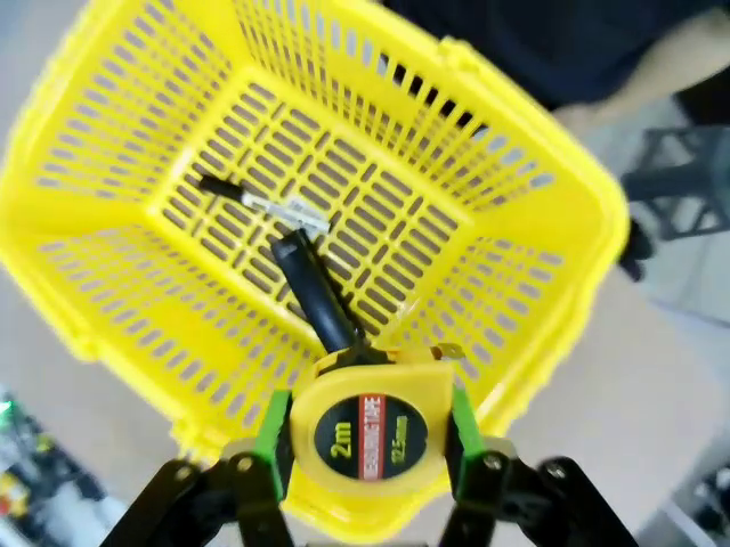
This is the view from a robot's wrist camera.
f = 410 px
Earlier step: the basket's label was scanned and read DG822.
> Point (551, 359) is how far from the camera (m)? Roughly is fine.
0.20 metres.
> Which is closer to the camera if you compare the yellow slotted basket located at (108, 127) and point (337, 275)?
The yellow slotted basket located at (108, 127).
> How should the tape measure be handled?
Grip it firmly by the sides of its case and keep the blade from being pulled out.
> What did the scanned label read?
The scanned label read DG822.
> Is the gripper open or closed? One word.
Closed
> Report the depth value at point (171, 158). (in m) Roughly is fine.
0.36 metres.
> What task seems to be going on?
Moving items into or out of a basket
